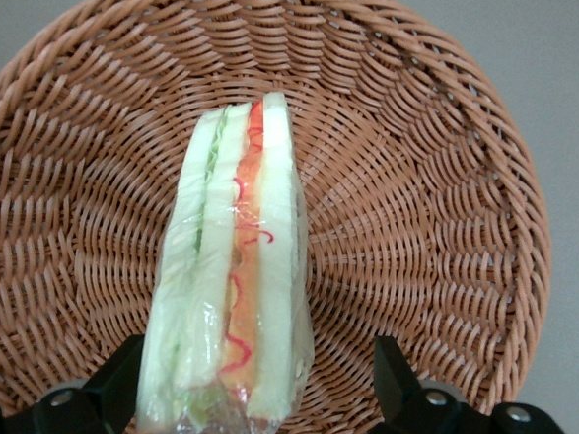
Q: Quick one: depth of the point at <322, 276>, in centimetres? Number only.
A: 22.5
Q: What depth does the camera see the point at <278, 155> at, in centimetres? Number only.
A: 16.5
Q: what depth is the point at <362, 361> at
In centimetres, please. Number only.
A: 23.3
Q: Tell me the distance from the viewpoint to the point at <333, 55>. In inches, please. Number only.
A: 7.6
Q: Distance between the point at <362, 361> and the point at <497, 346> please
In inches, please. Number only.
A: 3.1
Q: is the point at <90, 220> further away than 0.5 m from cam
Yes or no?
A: No.
